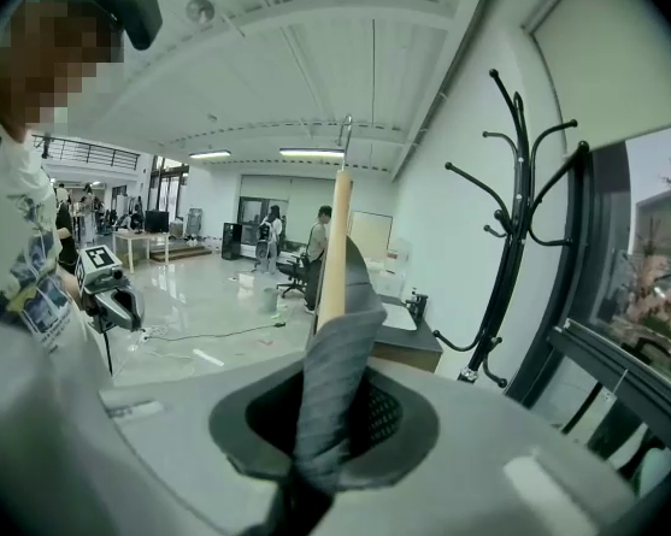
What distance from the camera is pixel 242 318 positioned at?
2149 millimetres

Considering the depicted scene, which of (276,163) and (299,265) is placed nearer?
(299,265)

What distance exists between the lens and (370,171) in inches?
152.40

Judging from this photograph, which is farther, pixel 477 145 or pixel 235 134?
pixel 235 134

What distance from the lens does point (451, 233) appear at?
112.1cm

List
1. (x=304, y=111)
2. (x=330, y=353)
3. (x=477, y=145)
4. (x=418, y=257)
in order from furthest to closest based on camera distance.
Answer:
(x=304, y=111) > (x=418, y=257) > (x=477, y=145) > (x=330, y=353)

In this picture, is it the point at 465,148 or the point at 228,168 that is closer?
the point at 465,148

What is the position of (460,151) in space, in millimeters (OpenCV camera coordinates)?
(908, -829, 1016)

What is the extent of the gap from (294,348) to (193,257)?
4213mm

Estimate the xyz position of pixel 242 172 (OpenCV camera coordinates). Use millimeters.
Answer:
(-2527, -2583, 4257)

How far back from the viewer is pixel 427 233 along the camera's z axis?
5.293ft

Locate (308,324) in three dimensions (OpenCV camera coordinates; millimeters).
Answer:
(-347, 750, 2338)

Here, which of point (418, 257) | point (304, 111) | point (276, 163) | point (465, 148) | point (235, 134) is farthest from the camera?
point (276, 163)

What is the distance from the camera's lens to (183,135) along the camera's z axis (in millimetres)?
2620

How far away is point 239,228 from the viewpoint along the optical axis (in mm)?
4606

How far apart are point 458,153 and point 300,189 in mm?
3862

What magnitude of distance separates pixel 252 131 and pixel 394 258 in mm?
3280

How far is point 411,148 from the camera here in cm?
264.8

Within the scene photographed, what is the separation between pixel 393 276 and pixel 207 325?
2.26m

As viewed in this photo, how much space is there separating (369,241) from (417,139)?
2.23m

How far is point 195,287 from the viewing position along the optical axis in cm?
263.0

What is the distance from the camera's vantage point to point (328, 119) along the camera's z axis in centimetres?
226.6

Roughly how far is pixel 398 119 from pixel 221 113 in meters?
2.74
